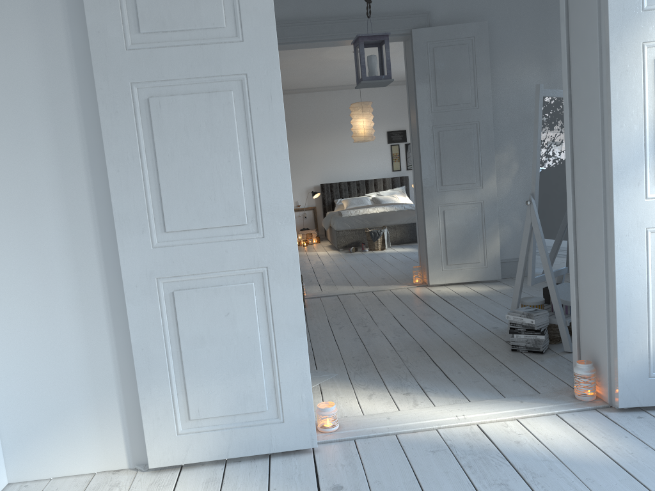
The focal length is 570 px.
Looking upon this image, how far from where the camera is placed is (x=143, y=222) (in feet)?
6.91

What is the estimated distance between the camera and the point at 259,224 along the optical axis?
7.04 feet

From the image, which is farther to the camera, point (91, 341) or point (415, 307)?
point (415, 307)

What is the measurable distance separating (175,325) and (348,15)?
3.85 meters

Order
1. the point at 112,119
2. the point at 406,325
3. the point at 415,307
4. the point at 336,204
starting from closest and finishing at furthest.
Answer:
the point at 112,119 < the point at 406,325 < the point at 415,307 < the point at 336,204

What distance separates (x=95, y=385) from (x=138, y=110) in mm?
1080

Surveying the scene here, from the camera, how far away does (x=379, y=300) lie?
16.3ft

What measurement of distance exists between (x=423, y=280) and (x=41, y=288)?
400 centimetres

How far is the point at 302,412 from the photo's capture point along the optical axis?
225 cm

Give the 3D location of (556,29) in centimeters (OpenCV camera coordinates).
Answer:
(212, -210, 524)

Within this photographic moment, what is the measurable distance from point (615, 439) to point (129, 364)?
190 cm

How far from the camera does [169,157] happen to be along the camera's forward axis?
2085 millimetres

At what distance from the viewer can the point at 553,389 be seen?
269 centimetres

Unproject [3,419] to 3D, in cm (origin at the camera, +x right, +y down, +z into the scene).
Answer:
(-127, 64, 222)

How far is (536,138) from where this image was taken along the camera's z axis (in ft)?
10.4

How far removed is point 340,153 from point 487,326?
7.35 meters

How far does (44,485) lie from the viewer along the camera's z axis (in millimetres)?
2215

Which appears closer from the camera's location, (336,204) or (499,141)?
(499,141)

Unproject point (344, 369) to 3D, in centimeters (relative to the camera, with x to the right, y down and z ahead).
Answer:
(10, 65, 324)

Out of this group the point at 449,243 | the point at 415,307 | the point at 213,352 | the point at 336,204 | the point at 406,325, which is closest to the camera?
the point at 213,352

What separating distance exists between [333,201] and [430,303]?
6.22 metres

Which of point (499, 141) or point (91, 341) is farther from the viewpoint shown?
point (499, 141)

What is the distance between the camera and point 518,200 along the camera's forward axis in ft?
17.7
